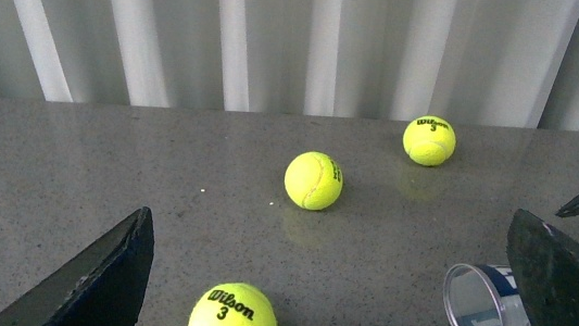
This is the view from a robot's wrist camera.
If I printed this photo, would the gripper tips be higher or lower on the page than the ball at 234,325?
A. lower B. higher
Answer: B.
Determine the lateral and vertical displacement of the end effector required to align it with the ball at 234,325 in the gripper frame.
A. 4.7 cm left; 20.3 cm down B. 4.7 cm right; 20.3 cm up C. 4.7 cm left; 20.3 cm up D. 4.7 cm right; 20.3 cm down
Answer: A.
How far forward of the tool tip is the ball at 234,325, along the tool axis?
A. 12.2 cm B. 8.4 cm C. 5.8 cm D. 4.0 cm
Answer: A.
